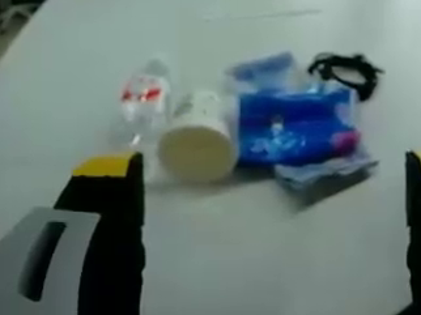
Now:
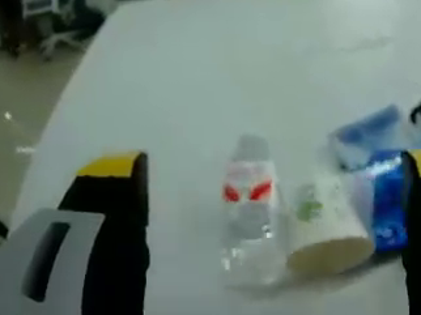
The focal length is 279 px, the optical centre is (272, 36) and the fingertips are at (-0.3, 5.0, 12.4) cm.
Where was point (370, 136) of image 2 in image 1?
[261, 75]
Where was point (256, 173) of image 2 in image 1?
[150, 82]
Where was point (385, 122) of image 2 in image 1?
[278, 66]
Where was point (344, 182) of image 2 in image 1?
[223, 99]
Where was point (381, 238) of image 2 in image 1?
[248, 150]
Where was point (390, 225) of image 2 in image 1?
[259, 141]
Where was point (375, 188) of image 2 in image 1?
[241, 103]
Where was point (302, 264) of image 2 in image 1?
[173, 158]
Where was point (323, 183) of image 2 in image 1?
[200, 93]
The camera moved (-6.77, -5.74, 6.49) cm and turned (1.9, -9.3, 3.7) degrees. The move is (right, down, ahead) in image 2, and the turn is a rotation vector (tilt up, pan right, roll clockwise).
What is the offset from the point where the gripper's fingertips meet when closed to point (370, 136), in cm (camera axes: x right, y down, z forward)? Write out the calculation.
Match in image 1: (261, 75)
Lens distortion: too large to triangulate
Depth by eye ~ 31.3 cm
Right of the camera ~ 12.1 cm
Down from the camera ~ 12.3 cm
Offset = (right, down, depth) - fingertips = (12.1, 12.3, 31.3) - (-0.3, 5.0, 12.4) = (12.4, 7.3, 18.9) cm
Is that point where the fingertips would close? no
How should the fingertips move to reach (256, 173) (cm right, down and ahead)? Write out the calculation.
Match in image 1: (150, 82)
Lens distortion: too large to triangulate
Depth by eye ~ 23.1 cm
Right of the camera ~ -1.5 cm
Down from the camera ~ 12.4 cm
Offset = (right, down, depth) - fingertips = (-1.5, 12.4, 23.1) - (-0.3, 5.0, 12.4) = (-1.2, 7.4, 10.7) cm
Is that point where the fingertips would close? no
